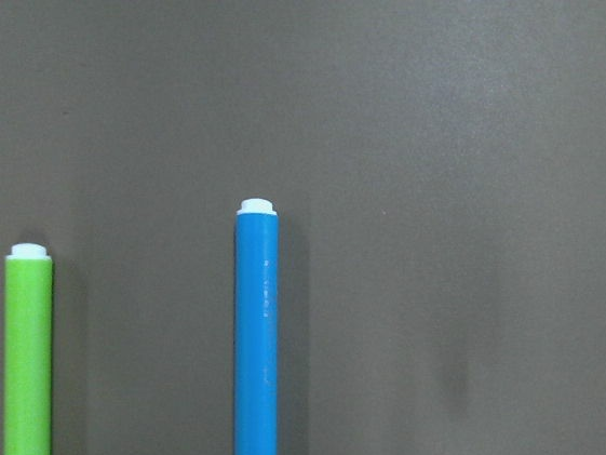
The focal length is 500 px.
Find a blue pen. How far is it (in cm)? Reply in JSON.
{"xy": [257, 221], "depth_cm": 18.7}
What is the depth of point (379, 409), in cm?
19.6
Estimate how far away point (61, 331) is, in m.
0.196
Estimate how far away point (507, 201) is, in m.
0.201
